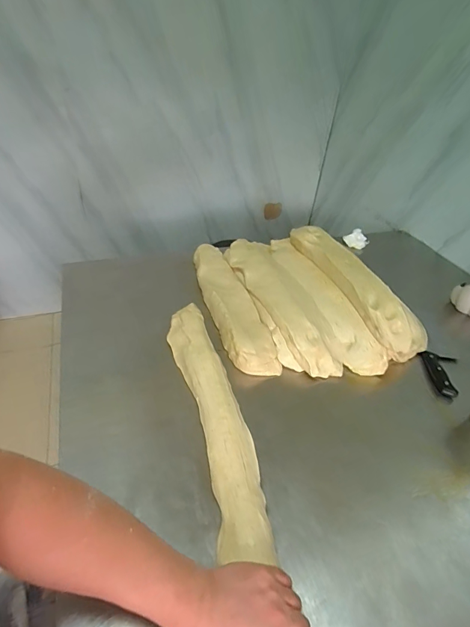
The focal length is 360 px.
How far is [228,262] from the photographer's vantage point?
3.616ft

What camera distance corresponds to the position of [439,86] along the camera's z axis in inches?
46.53

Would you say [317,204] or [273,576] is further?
[317,204]

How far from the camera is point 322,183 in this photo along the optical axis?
2101mm

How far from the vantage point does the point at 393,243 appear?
1422 mm

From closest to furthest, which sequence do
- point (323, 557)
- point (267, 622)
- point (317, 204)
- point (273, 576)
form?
1. point (267, 622)
2. point (273, 576)
3. point (323, 557)
4. point (317, 204)

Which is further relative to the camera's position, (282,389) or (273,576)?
(282,389)

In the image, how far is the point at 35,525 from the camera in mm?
339

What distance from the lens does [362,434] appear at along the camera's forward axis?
684 mm

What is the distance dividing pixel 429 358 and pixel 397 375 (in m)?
0.090

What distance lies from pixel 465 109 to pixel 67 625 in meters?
1.508

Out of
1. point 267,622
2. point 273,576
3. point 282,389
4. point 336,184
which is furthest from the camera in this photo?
point 336,184

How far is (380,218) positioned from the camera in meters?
1.599

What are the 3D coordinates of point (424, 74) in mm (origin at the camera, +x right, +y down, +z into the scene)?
(645, -813, 1240)

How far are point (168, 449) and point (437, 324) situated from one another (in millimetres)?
849

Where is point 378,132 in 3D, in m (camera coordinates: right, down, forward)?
(0.604, -0.761, 1.531)

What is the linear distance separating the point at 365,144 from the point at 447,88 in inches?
19.42

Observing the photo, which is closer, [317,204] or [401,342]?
[401,342]

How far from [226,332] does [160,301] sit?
1.021 ft

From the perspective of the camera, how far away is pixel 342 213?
1.896 m

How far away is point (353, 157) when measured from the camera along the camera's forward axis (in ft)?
5.692

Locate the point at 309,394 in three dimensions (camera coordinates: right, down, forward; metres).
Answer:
(0.156, 0.170, 0.763)

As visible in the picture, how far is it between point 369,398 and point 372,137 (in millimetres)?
1294
